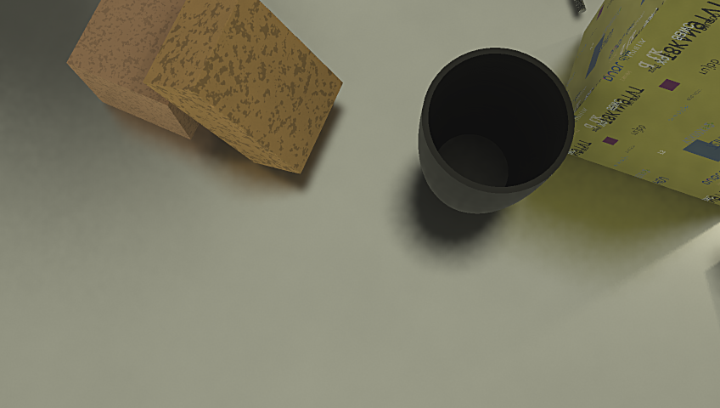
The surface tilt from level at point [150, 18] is 0 deg.
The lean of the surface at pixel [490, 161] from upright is 90 deg.
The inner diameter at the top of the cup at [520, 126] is 65 millimeters.
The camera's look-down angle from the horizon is 77 deg.
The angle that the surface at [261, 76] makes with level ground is 56 deg.
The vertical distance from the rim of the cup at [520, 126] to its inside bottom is 92 millimeters.
